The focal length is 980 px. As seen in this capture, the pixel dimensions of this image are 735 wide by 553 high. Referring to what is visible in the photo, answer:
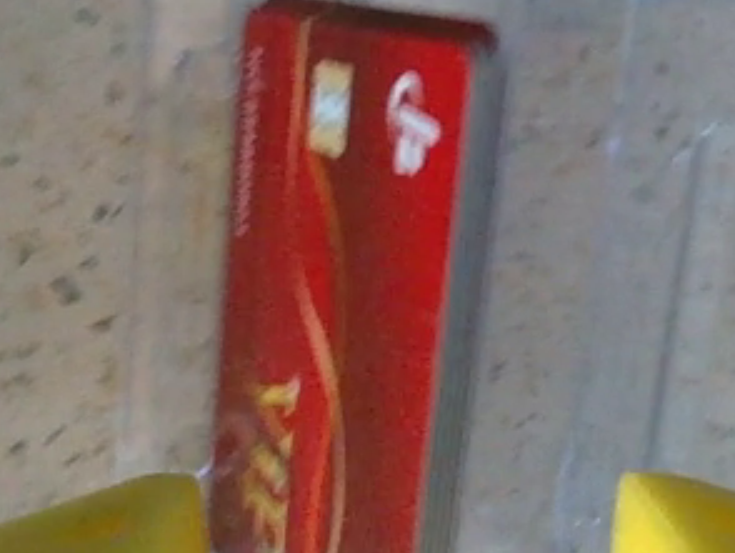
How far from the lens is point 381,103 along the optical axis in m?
0.110

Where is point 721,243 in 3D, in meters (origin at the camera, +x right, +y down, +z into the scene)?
(0.069, -0.006, 0.188)

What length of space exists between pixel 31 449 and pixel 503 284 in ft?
0.266

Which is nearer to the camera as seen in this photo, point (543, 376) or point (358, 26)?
point (358, 26)

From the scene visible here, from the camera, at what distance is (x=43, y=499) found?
0.155 m

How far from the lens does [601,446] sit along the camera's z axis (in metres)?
0.192

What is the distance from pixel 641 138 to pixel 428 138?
84 mm

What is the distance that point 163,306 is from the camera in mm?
152

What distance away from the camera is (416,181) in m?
0.106

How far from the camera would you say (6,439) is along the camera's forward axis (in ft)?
0.493

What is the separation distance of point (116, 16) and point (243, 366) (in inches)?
2.10

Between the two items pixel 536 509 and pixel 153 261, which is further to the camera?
pixel 536 509

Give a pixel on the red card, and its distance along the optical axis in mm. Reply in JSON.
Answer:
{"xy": [353, 349], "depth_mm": 120}

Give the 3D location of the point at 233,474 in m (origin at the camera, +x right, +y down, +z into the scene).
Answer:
(-0.020, 0.029, 0.151)

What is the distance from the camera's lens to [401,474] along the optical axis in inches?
4.51

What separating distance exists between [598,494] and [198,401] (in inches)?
3.29

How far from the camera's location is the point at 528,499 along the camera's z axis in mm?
190

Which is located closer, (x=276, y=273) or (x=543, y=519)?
(x=276, y=273)
